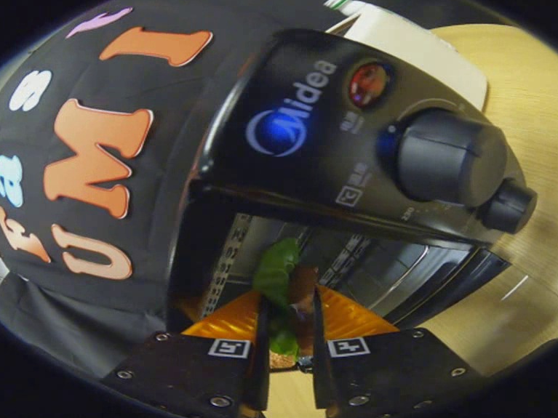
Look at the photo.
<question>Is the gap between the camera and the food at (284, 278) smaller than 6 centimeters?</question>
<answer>no</answer>
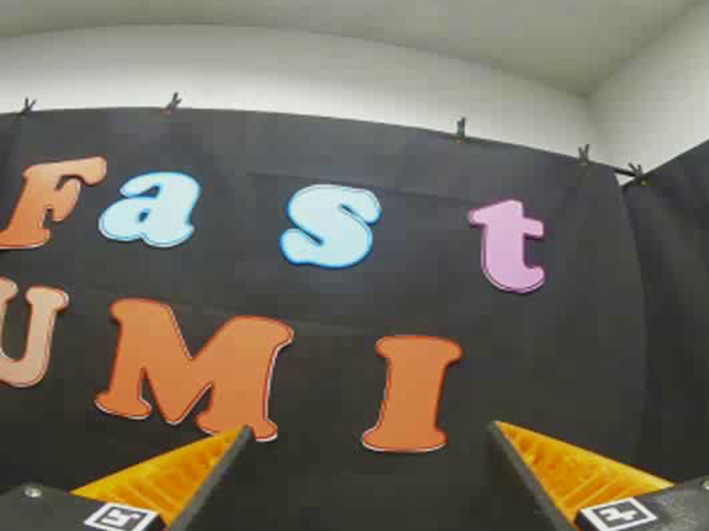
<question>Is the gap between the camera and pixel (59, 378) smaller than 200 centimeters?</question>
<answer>yes</answer>
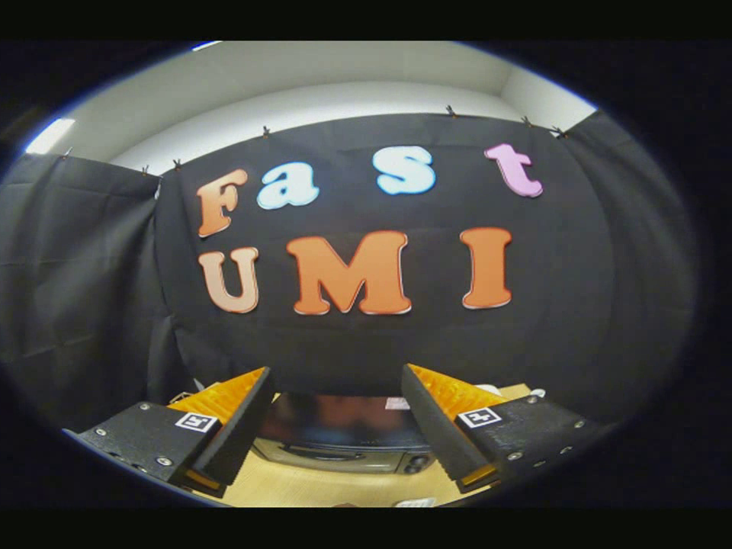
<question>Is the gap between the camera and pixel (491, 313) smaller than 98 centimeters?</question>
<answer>yes</answer>
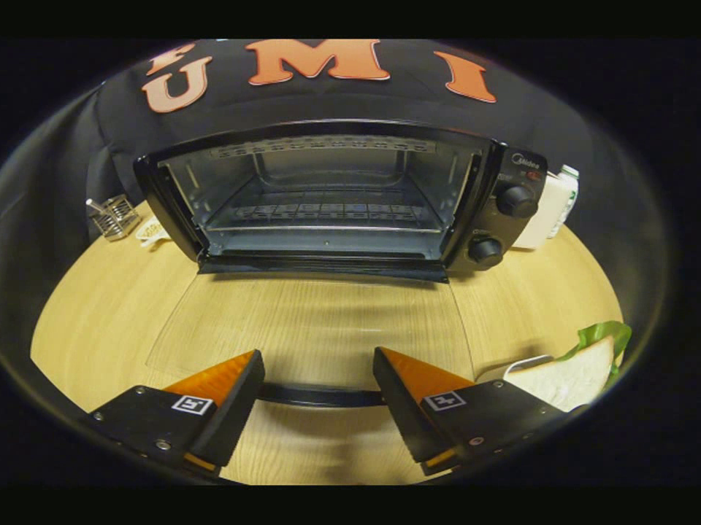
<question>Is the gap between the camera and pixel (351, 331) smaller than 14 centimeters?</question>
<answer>no</answer>
